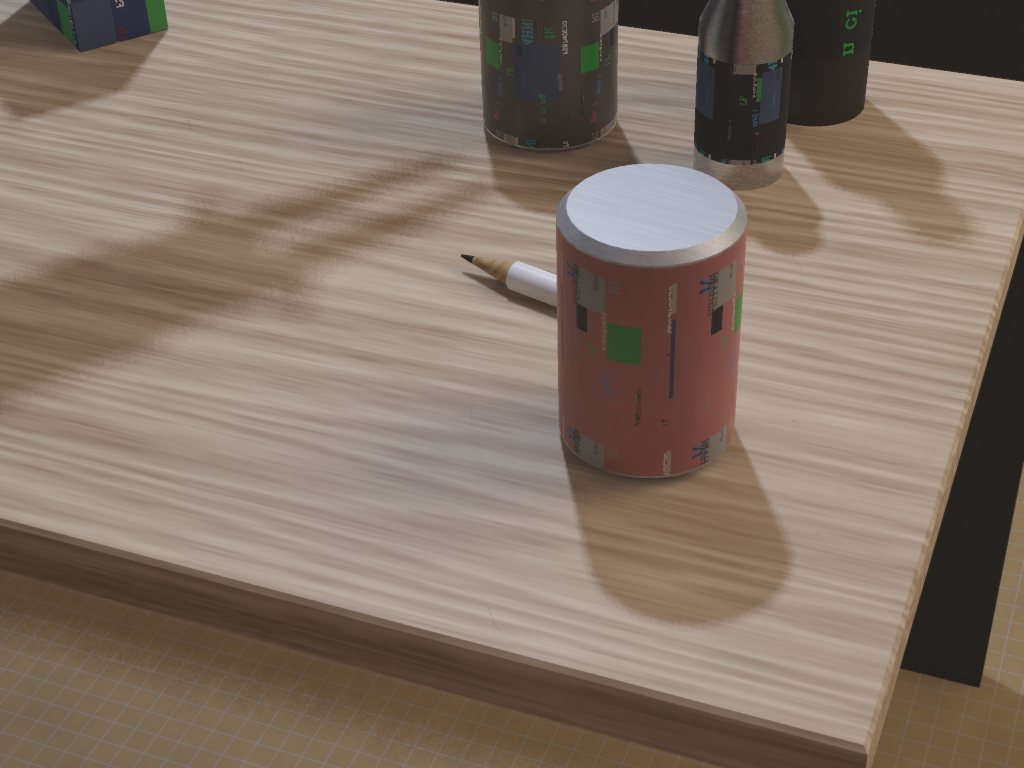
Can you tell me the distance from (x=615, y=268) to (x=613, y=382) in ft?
0.17

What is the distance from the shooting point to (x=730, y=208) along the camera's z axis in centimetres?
65.8

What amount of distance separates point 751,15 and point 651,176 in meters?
0.19

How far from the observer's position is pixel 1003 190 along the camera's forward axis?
2.880ft

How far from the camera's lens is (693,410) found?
678 millimetres

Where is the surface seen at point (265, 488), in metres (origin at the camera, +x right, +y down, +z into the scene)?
(-0.101, 0.043, 0.702)

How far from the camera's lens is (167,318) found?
31.67 inches

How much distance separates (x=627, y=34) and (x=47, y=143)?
34.9cm

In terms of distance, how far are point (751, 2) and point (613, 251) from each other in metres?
0.25

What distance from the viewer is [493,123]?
92.6 centimetres

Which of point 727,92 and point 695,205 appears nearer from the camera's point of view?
point 695,205

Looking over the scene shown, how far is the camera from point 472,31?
104.8cm

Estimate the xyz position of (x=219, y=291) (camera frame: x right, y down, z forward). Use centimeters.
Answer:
(-14.1, -4.4, 82.2)

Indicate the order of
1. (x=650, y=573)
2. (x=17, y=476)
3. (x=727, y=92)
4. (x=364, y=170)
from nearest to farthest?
(x=650, y=573) < (x=17, y=476) < (x=727, y=92) < (x=364, y=170)

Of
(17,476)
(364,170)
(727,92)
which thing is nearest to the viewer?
(17,476)

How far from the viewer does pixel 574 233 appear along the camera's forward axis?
0.65 m

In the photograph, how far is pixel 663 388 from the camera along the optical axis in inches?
26.28

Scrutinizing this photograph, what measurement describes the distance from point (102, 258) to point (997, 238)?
0.44m

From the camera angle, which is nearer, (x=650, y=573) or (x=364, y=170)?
(x=650, y=573)

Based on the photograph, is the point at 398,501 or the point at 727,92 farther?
the point at 727,92

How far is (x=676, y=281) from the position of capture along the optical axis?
63.9 centimetres

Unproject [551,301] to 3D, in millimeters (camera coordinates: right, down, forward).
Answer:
(18, -38, 797)

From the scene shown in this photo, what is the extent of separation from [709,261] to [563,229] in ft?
0.19
